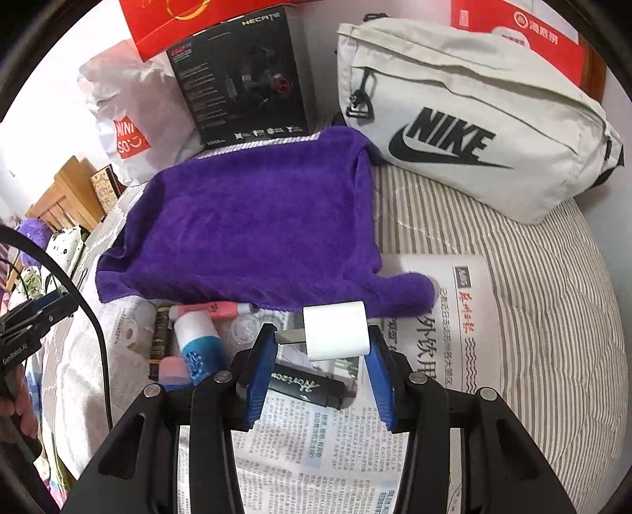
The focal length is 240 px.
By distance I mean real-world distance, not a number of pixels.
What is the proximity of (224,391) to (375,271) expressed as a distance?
129 millimetres

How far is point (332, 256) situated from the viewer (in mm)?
218

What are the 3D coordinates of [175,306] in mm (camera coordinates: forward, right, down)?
(203, -140, 36)

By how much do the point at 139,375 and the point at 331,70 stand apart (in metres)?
0.510

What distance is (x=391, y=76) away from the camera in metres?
0.196

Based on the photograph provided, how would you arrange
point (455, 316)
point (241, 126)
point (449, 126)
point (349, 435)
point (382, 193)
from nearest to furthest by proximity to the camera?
point (349, 435), point (455, 316), point (449, 126), point (382, 193), point (241, 126)

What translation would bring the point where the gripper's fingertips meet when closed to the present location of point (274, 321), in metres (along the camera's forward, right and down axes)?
(0.067, -0.040, 0.007)

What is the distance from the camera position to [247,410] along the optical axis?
0.062 m

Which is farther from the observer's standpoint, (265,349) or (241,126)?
(241,126)

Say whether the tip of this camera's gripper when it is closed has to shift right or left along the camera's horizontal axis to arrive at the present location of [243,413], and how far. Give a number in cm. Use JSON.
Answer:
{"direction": "left", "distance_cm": 2.4}

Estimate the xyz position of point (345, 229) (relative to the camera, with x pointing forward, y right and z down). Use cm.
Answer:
(23.3, 2.4, -3.8)

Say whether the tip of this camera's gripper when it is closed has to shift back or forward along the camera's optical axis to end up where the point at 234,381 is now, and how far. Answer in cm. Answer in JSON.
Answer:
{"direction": "back", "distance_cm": 5.8}

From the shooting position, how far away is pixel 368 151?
0.843 feet

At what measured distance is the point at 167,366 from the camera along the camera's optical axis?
0.164m

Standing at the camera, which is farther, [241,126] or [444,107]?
[241,126]

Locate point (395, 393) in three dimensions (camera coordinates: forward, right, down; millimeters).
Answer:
(68, 24, 40)

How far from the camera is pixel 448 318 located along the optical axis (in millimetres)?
171

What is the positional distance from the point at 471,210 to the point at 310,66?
13.61 inches

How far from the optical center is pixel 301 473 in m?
0.123

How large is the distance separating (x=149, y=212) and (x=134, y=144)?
0.491ft

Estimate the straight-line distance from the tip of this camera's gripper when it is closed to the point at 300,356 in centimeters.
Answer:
6.1

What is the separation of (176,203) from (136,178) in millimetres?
201

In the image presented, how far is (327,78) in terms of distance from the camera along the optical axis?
33.1 centimetres

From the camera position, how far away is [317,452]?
0.437 feet

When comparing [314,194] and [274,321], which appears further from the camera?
[314,194]

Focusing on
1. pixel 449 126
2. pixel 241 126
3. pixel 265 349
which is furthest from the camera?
pixel 241 126

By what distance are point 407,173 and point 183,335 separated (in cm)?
30.0
